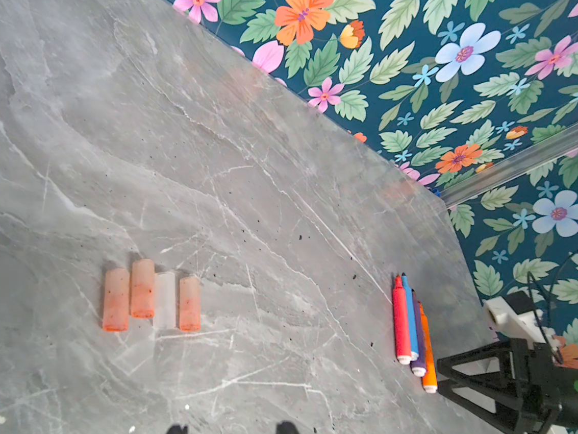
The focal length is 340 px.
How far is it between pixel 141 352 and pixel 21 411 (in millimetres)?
72

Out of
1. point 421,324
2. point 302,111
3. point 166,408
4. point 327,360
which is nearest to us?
point 166,408

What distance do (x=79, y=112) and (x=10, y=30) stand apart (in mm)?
71

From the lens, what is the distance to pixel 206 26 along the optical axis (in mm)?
464

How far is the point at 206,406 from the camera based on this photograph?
0.742 ft

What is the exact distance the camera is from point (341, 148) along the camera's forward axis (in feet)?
1.889

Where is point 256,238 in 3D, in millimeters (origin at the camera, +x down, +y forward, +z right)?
(21, 339, -35)

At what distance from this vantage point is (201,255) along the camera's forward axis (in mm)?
279

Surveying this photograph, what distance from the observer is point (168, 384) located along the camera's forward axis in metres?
0.212

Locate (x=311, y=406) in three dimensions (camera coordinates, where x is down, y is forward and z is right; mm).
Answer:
(159, 300, 19)

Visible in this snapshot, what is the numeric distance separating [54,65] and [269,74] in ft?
1.121

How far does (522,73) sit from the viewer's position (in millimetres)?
653

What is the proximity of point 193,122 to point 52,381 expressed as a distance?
24.9cm

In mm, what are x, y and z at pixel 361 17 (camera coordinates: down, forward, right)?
(-251, 509, 92)

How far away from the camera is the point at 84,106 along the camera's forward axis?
0.254 metres

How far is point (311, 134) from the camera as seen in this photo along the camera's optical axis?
20.46 inches

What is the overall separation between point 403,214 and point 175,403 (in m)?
0.534

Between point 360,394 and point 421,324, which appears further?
point 421,324

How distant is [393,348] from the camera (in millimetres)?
441

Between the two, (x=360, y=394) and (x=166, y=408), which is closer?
(x=166, y=408)

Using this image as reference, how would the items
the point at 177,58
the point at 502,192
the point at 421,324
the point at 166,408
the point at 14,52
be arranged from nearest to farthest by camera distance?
1. the point at 166,408
2. the point at 14,52
3. the point at 177,58
4. the point at 421,324
5. the point at 502,192

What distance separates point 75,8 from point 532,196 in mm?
881

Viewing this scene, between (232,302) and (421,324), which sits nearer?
(232,302)
